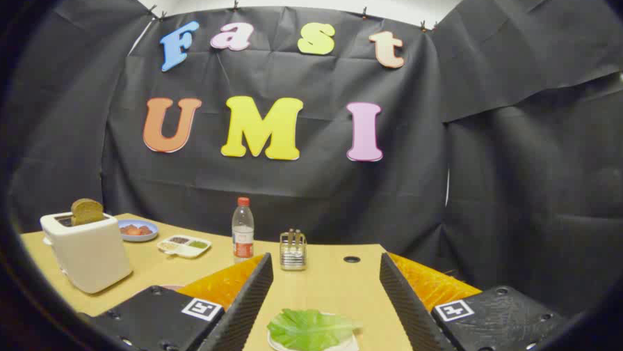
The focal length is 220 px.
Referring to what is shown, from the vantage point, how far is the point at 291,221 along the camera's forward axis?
0.97 meters

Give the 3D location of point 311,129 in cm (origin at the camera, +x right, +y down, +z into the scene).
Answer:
(0.0, -23.1, 98.1)

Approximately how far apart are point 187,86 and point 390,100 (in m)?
1.02

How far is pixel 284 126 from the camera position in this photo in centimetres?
97.4

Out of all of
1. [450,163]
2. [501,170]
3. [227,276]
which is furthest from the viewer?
[450,163]

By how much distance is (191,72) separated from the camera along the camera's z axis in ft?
3.01

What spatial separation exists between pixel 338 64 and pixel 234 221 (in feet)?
3.06

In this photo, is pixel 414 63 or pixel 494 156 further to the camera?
pixel 414 63

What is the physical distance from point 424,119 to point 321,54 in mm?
634

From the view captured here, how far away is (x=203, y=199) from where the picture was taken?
0.92 metres

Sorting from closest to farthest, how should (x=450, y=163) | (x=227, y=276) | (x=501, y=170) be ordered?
1. (x=227, y=276)
2. (x=501, y=170)
3. (x=450, y=163)

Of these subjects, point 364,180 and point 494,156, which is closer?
point 494,156

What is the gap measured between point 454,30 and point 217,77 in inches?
49.70

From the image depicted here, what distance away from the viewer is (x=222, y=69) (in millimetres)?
935

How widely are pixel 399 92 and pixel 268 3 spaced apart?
999 millimetres

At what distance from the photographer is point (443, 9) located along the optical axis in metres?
0.86

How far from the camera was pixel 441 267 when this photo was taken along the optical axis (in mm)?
864

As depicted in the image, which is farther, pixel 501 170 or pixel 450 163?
pixel 450 163

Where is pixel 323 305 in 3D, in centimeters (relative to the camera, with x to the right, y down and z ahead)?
(1.6, 31.8, 39.8)

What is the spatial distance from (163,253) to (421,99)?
1303mm

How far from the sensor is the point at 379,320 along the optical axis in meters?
0.32

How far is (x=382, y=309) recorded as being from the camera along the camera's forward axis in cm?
36.4

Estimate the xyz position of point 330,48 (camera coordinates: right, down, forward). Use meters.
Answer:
(0.081, -0.735, 0.963)
